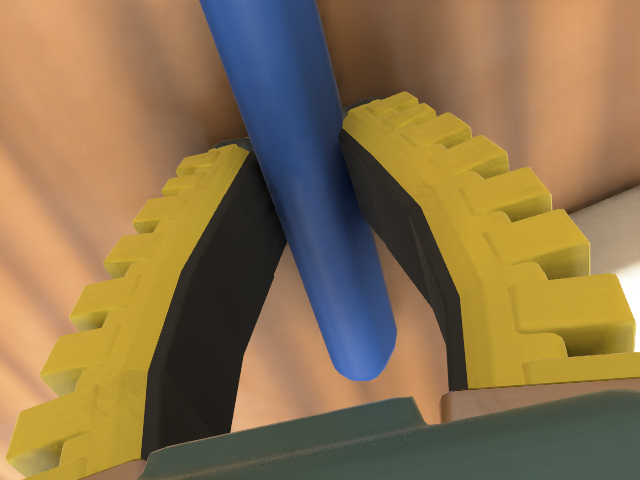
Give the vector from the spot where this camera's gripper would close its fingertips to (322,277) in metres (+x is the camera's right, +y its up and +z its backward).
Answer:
(0.003, -0.025, 0.000)

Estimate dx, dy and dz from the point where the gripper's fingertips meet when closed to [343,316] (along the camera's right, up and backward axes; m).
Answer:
(0.009, -0.036, -0.008)

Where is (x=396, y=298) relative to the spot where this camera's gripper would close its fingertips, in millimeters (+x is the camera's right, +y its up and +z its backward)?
(26, -34, -36)

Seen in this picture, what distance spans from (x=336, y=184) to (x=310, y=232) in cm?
1.3

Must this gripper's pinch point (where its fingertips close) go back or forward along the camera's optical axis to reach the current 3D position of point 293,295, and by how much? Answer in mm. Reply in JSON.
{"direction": "forward", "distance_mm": 33}

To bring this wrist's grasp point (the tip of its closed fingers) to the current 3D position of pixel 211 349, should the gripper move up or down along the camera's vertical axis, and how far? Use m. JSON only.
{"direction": "down", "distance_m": 0.036}

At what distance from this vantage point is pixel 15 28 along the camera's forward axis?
121mm

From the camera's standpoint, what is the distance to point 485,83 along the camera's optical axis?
0.435 ft

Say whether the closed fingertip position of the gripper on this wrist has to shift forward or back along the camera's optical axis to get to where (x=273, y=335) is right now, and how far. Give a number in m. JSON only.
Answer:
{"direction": "forward", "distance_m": 0.044}

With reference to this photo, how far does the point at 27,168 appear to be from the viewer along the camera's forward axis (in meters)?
0.142

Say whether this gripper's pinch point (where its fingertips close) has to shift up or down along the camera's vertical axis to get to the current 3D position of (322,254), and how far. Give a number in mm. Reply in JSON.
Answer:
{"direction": "down", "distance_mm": 19}

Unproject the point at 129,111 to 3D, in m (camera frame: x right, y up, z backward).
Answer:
(-0.046, 0.031, -0.133)

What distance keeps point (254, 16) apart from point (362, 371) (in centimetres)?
10.2

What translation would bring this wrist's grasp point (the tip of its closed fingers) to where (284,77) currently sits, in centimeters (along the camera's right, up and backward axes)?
(-0.5, 1.6, 3.1)

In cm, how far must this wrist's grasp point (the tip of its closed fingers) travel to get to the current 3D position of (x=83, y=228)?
6.6

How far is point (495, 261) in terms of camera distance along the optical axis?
0.078m

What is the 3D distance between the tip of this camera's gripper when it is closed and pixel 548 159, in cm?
6.3

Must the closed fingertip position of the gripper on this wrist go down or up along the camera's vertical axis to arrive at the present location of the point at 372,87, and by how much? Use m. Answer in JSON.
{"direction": "up", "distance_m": 0.021}

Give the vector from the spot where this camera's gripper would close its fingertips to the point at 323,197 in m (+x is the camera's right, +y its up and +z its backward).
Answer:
(0.003, -0.006, 0.014)
